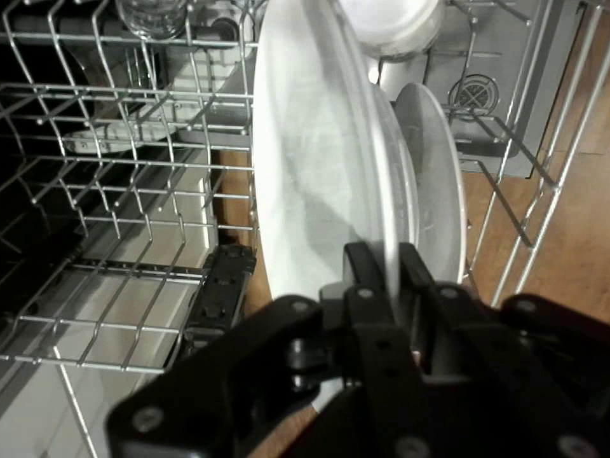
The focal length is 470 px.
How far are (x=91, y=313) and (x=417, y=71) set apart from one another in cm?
45.3

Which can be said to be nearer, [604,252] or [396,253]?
[396,253]

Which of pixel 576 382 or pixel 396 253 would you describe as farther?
pixel 396 253

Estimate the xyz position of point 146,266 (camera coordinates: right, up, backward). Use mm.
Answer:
(-187, -44, -548)

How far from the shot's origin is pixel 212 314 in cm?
46.4

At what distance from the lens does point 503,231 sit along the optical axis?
1.211 metres

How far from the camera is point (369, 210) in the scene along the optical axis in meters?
0.159

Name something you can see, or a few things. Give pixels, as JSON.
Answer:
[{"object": "clear drinking glass", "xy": [152, 14]}]

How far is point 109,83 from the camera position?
0.469 meters

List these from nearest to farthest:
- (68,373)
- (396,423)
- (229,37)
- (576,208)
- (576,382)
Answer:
1. (396,423)
2. (576,382)
3. (229,37)
4. (68,373)
5. (576,208)

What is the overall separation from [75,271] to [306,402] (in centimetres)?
49.7

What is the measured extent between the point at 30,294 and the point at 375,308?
0.477 meters

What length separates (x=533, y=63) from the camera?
0.403 m

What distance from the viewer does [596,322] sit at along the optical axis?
11.5cm

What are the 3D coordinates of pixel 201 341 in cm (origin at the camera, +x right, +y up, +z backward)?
(-9.5, -10.3, -42.8)

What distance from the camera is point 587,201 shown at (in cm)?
112.6

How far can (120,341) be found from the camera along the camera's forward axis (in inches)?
26.97

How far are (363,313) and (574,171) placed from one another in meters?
1.160
